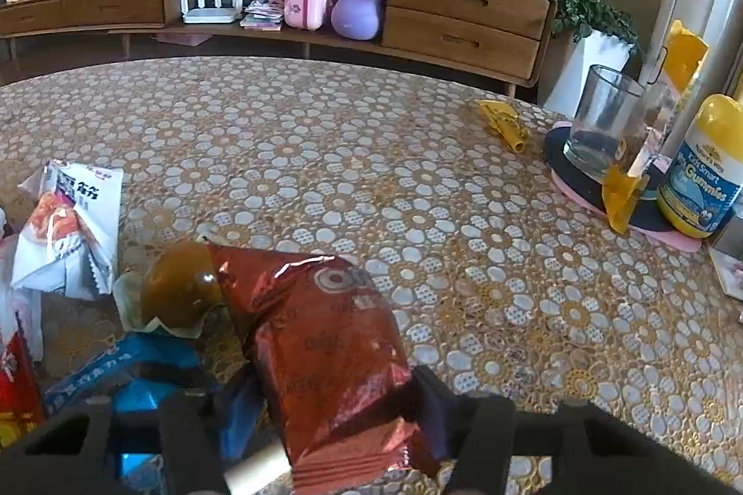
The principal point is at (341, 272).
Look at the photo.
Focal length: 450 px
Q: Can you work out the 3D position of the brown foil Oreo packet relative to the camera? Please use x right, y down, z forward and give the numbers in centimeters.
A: (-0.6, 1.6, 12.0)
